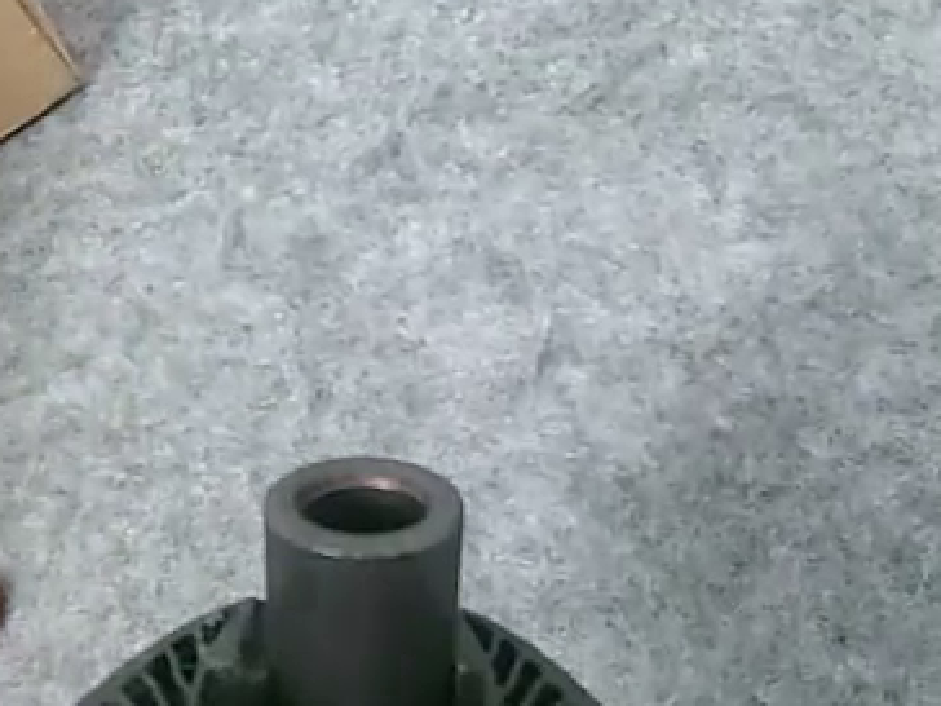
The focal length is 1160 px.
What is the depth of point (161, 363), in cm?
27.5
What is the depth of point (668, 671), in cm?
22.3
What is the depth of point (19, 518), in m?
0.267
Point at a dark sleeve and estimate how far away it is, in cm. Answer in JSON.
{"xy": [363, 577], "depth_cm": 10.9}
